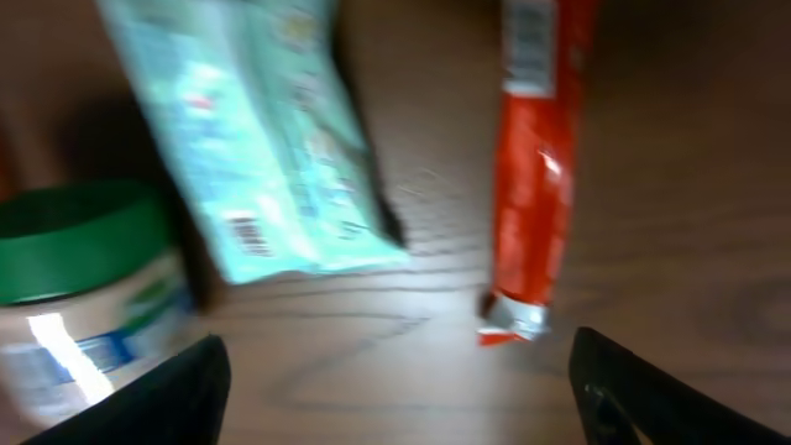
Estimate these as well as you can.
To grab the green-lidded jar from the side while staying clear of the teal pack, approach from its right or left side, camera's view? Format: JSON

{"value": "left"}

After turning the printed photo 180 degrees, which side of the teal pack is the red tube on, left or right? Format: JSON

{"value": "left"}

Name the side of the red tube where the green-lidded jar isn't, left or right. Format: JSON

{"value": "right"}

